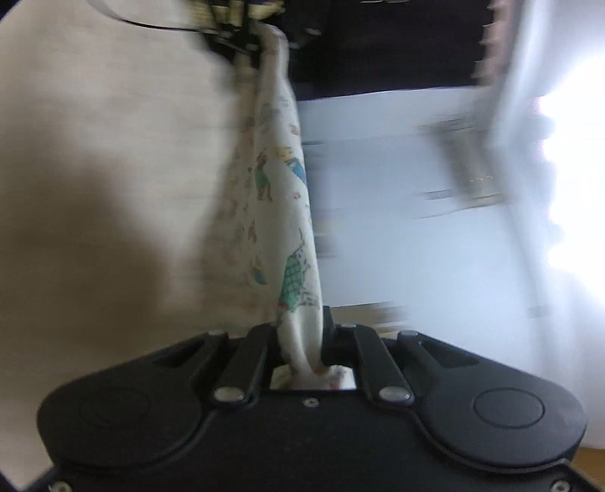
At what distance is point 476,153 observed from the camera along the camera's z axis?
89.34 inches

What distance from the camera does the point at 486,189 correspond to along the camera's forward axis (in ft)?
6.849

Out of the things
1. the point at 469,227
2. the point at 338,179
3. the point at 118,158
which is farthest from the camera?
the point at 338,179

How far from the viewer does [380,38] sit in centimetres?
161.5

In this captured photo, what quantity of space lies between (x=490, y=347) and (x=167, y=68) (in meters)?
2.386

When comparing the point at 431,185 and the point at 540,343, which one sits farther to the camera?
the point at 431,185

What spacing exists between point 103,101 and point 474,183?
2622mm

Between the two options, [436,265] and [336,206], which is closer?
[436,265]

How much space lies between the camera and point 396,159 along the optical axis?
2608mm

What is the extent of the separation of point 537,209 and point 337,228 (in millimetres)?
1834

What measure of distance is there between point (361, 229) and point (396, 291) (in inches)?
24.38

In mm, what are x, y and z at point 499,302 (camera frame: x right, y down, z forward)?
(1470, 400, 1823)

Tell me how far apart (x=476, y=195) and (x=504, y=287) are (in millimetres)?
834

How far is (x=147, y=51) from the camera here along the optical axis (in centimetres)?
46.7

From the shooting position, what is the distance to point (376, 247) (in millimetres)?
2258

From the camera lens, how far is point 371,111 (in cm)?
241.9

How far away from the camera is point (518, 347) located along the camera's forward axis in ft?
5.371

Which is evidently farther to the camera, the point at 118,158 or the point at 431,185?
the point at 431,185

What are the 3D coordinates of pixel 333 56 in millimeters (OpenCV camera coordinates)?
(162, -1473, 1767)

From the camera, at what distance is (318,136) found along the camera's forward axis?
2.677 metres

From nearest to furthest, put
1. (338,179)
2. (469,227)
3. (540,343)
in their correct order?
(540,343)
(469,227)
(338,179)

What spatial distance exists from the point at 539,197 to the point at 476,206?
62.9 centimetres

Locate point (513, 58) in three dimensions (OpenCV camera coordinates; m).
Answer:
(1.674, -1.598, 1.452)
